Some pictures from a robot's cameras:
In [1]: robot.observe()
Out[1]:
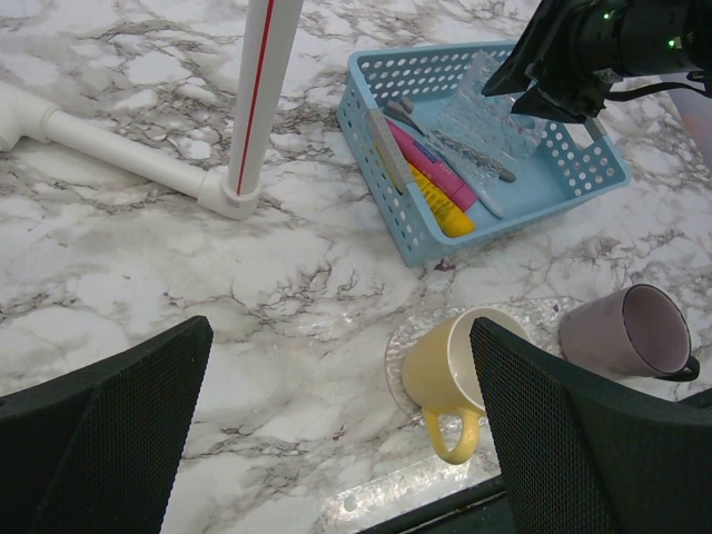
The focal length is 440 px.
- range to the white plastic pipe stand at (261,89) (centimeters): 24.6
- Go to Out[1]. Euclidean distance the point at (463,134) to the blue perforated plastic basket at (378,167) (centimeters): 13.1
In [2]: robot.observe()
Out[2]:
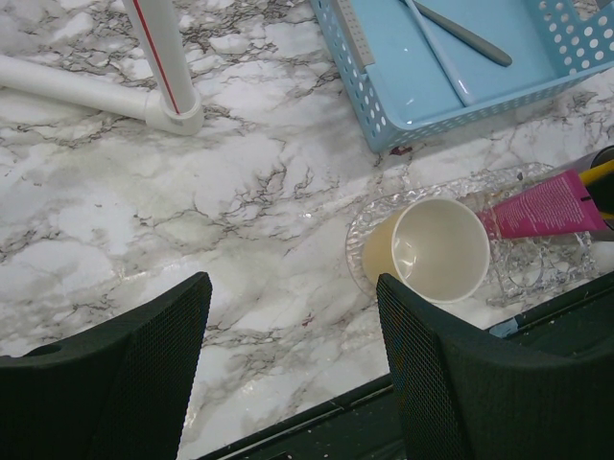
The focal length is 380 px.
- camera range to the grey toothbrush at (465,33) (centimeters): 42.8
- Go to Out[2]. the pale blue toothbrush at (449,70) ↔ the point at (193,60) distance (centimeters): 27.8
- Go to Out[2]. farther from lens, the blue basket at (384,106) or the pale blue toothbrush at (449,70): pale blue toothbrush
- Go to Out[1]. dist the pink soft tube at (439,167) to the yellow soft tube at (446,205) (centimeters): 4.5
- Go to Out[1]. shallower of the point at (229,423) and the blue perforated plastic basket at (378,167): point at (229,423)
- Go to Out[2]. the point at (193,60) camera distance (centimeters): 37.3
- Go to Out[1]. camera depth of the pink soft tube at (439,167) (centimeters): 46.9
